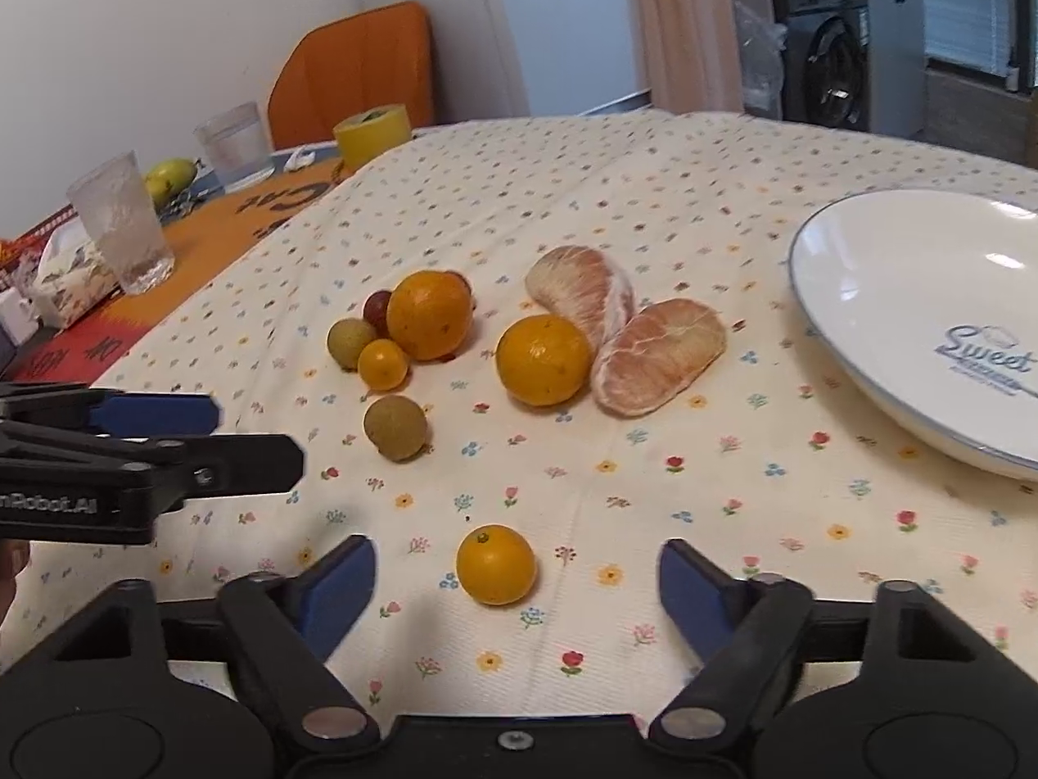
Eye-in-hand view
Is the yellow tape roll positioned nearer to the camera than the white plate near (986,328), or farther away from it? Select closer or farther.
a: farther
b: closer

a

Which way, left or right, should the brownish round fruit near (376,305) be dragged across the image to reach the white plate near (986,328)?
a: right
b: left

a

The yellow tape roll is the goal; which way does the brownish round fruit near (376,305) move relative to the camera: farther or closer?
a: farther
b: closer

a

